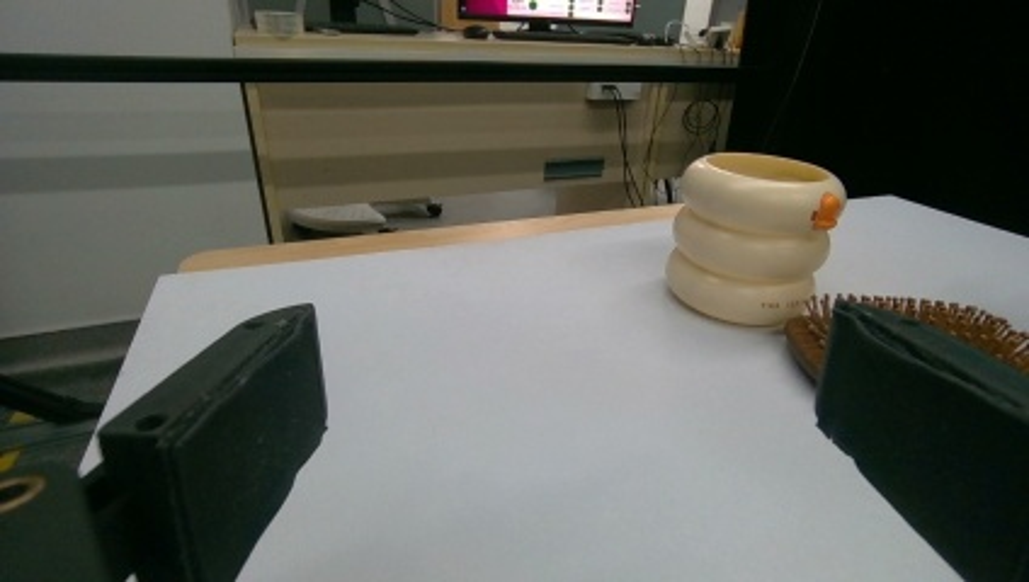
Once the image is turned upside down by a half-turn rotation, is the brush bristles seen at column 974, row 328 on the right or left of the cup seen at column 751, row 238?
Left.
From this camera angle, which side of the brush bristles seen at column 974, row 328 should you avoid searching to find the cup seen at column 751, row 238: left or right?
Right.
